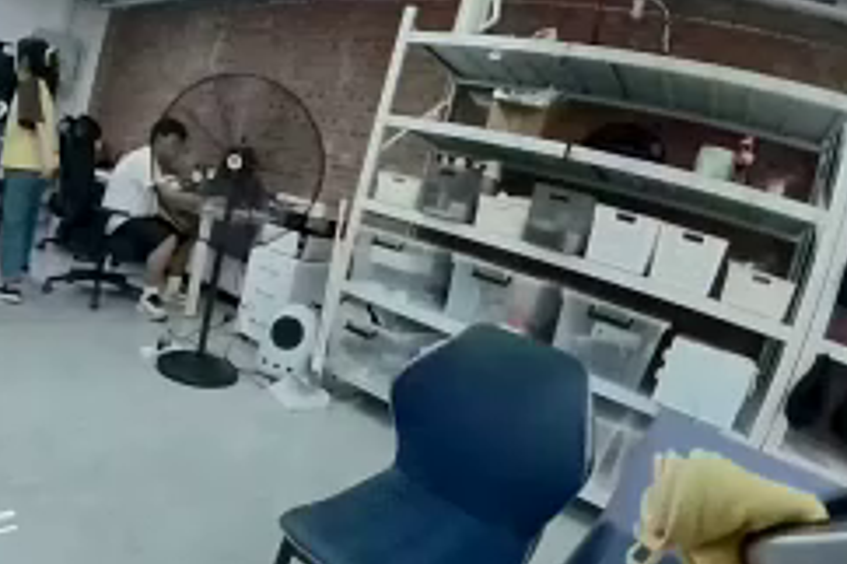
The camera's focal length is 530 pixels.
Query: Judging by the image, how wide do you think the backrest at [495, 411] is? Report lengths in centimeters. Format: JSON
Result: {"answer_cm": 44.6}
